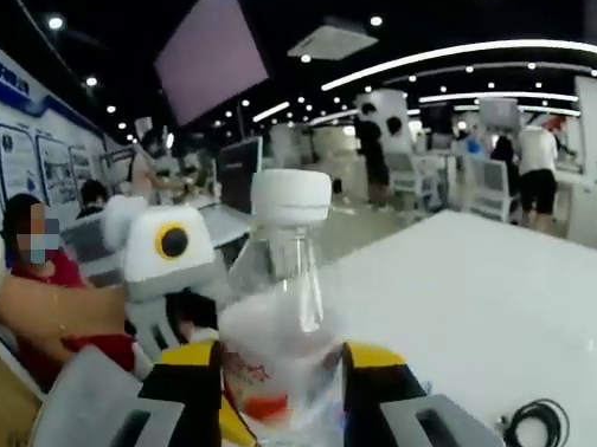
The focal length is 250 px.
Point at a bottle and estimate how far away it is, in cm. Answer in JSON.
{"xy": [277, 315], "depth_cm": 8.8}
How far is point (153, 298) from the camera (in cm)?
16.4
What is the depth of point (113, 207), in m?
0.156
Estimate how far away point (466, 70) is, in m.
3.165
